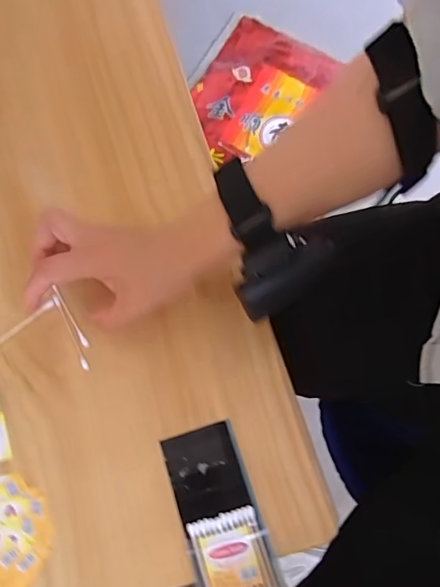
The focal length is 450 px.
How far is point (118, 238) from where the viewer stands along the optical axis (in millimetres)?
352

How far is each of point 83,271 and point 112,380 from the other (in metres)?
0.087

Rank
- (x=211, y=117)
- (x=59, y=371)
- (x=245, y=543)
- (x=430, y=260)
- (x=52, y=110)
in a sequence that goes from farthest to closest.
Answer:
(x=211, y=117), (x=52, y=110), (x=430, y=260), (x=59, y=371), (x=245, y=543)

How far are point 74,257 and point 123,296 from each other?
0.045 m

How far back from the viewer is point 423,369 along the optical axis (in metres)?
0.355

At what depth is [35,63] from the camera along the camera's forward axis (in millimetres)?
526

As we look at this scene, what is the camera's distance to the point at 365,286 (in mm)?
427

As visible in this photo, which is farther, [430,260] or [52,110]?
[52,110]

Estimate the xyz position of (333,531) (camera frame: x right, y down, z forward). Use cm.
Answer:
(8.8, 18.6, 31.7)

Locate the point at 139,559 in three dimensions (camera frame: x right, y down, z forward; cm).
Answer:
(-6.0, 19.9, 28.6)

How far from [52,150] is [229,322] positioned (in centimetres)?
26.1

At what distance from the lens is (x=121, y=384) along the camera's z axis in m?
0.353

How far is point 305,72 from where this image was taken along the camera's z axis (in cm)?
129.7

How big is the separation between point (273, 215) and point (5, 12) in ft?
1.400

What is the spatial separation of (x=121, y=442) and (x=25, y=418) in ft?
0.266

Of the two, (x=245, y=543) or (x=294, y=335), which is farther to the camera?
(x=294, y=335)

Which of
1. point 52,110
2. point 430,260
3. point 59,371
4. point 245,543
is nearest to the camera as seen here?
point 245,543

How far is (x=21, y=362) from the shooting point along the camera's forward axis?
35.5cm

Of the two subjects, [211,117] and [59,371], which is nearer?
[59,371]

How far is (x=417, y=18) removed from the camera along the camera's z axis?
29.6 centimetres

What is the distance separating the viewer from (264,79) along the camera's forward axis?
128.3 cm

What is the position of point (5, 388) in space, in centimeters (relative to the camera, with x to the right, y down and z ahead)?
(-17.9, 8.0, 34.4)

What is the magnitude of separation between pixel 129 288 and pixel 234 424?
0.134m
